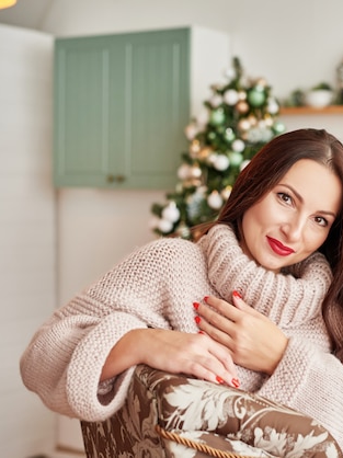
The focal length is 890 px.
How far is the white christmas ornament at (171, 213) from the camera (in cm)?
368.9
